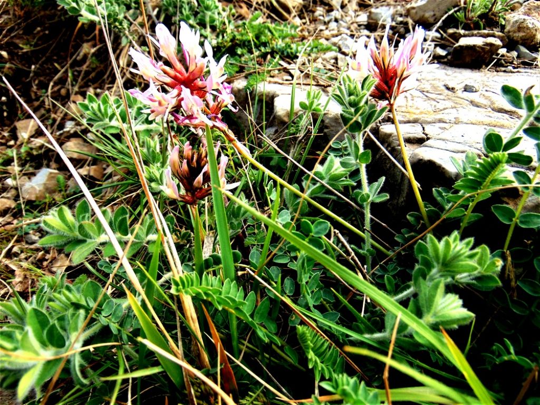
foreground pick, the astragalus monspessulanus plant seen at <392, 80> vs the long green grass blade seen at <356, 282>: the long green grass blade
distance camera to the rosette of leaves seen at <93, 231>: 258 millimeters
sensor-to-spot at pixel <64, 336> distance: 228 millimeters
